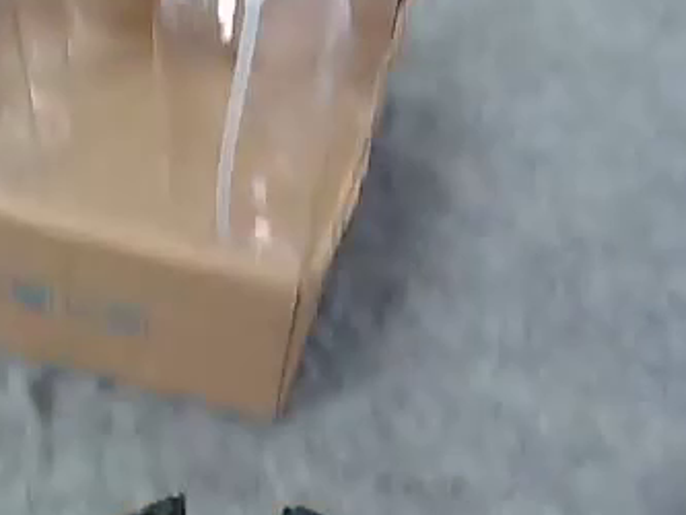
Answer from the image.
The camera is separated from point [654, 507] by 22.5 centimetres.
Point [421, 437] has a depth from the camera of 23.1 centimetres.
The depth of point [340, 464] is 22.3 centimetres.
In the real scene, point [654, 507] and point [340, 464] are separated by 7.6 centimetres, point to point.
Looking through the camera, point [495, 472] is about 22.7 centimetres away.
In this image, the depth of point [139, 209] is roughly 28.5 centimetres.
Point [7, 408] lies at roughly 22.6 centimetres from the camera.
